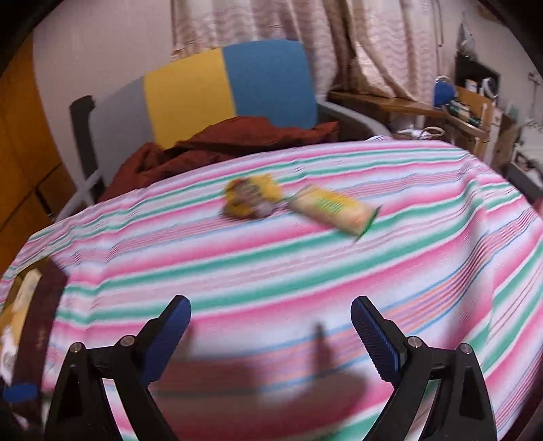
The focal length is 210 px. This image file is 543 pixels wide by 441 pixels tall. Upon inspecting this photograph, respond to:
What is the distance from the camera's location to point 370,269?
0.178 meters

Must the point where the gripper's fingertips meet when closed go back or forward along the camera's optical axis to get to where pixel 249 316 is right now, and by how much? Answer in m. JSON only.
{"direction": "forward", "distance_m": 0.034}

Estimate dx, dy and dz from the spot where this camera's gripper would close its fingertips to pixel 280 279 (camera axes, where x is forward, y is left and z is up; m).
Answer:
(0.058, -0.008, -0.001)

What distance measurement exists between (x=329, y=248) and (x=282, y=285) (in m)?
0.062

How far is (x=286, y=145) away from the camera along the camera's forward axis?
0.442 m

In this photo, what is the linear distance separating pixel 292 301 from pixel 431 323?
127 mm

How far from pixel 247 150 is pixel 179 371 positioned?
0.444 meters

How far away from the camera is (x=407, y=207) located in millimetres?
229

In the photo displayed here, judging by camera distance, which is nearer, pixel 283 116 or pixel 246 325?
pixel 246 325

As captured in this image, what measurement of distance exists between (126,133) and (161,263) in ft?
2.934

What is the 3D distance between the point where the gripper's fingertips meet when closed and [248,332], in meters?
0.049

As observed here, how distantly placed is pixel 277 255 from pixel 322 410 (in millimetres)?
148

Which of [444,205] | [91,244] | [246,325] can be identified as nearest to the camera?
[246,325]

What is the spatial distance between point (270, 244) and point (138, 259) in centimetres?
16.8

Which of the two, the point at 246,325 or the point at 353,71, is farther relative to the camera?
the point at 353,71

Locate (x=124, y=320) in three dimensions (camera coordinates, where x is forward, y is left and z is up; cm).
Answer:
(16.5, 15.1, -8.6)

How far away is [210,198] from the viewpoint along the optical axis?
11.72 inches

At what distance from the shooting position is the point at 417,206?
228 mm

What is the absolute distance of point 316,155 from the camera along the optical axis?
13.93 inches

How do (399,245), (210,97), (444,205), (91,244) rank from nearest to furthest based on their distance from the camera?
(399,245)
(444,205)
(91,244)
(210,97)

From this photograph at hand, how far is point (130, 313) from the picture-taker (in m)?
0.171

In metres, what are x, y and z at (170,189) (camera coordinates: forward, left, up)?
(0.344, 0.181, 0.088)

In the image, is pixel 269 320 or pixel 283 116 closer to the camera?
pixel 269 320

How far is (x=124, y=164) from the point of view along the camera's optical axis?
0.488 m

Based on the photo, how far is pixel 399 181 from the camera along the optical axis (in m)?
0.271

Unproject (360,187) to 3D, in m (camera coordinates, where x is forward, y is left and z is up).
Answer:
(0.272, -0.129, 0.071)

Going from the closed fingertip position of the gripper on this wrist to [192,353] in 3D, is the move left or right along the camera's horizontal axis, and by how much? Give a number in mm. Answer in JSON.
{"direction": "left", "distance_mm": 64}
